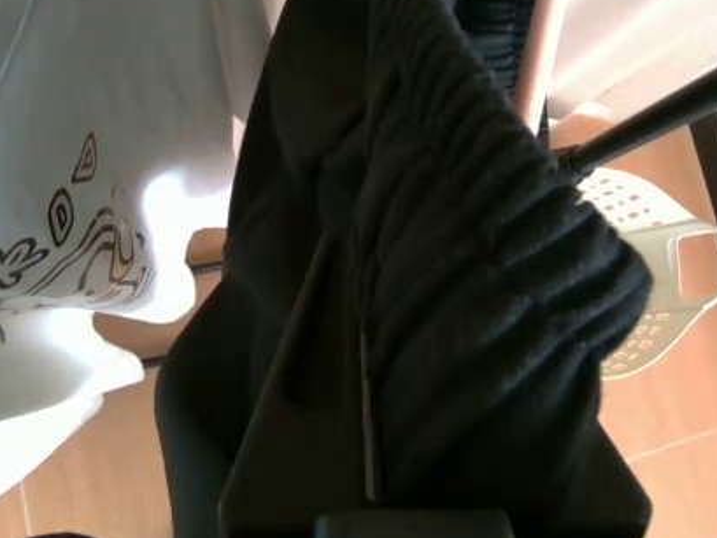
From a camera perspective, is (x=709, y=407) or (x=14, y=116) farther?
(x=709, y=407)

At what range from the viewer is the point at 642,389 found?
1.309m

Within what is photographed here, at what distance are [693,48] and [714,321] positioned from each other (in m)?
0.732

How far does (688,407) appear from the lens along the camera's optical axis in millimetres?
1322

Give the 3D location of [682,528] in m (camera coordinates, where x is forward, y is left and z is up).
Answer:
(1.258, -0.723, -0.577)

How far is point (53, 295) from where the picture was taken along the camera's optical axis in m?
0.384

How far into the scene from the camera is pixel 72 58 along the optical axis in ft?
0.875

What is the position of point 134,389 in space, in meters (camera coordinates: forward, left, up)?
(1.106, 0.434, -0.234)

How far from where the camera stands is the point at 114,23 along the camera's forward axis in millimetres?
282

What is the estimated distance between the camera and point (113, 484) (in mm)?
1065

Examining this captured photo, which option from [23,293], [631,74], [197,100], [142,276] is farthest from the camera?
[631,74]

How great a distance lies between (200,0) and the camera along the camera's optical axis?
1.131 feet

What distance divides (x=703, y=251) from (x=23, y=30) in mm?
1320

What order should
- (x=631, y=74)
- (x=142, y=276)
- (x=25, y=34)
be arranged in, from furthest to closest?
(x=631, y=74) > (x=142, y=276) > (x=25, y=34)

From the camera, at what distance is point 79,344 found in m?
0.601

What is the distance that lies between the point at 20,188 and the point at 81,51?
2.86 inches

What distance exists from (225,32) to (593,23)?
0.644 m

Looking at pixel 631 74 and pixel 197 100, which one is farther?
pixel 631 74

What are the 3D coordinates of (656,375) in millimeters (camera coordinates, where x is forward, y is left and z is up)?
(1324, -700, -249)

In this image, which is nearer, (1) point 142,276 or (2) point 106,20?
(2) point 106,20

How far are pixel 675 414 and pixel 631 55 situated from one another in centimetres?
83.7

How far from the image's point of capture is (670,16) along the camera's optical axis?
822 millimetres
